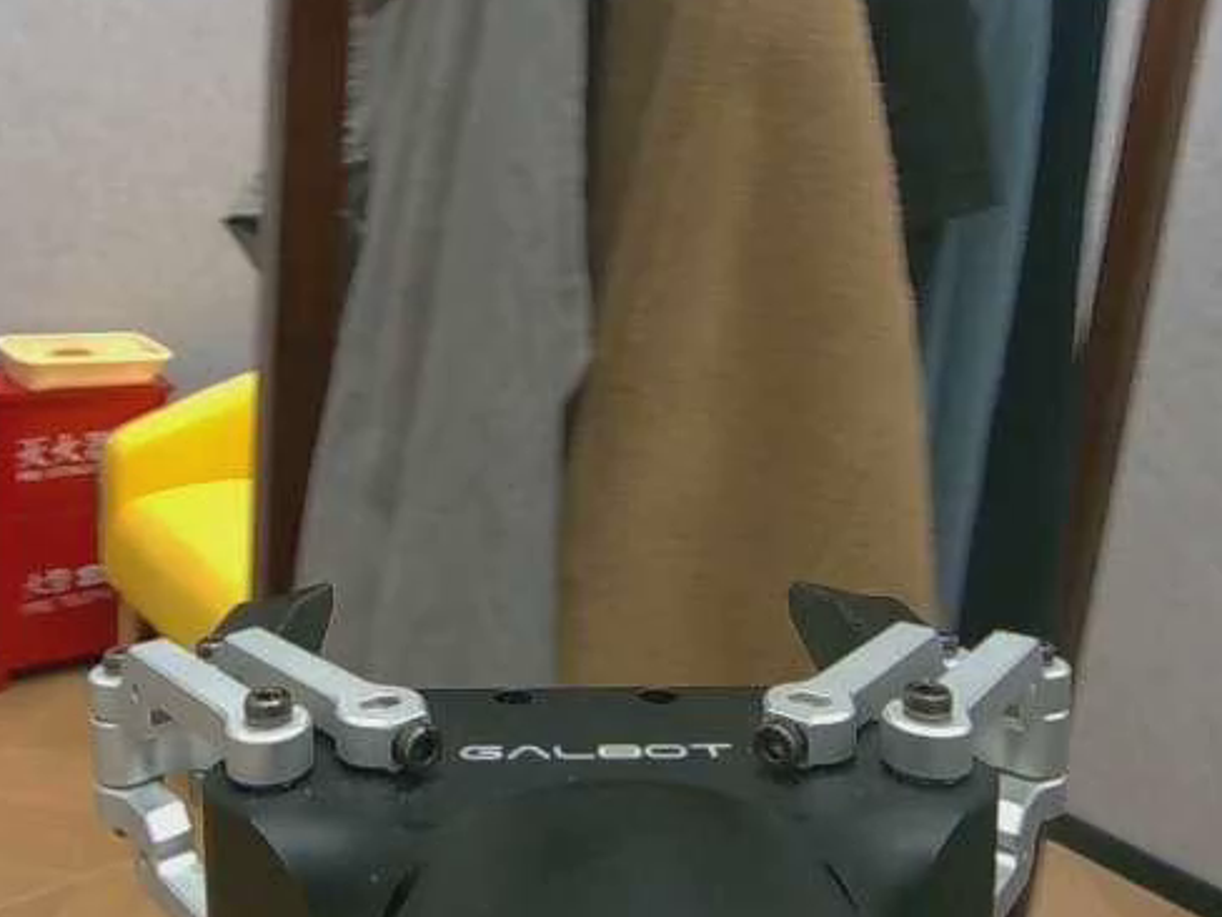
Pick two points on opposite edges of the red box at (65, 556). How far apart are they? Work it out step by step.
True size ≈ 52.8 cm
Edge pixels: (65, 392), (65, 662)
Size in the image = 662 − 392 = 270 px
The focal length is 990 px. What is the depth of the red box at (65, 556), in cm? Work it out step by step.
Distance from the camera = focal length × true size / size in the image = 990 × 52.8 / 270 = 193.6 cm
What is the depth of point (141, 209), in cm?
202.7
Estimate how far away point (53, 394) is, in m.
1.79
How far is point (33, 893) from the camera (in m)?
1.35
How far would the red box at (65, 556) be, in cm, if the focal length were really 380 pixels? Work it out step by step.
Distance from the camera = focal length × true size / size in the image = 380 × 52.8 / 270 = 74.3 cm
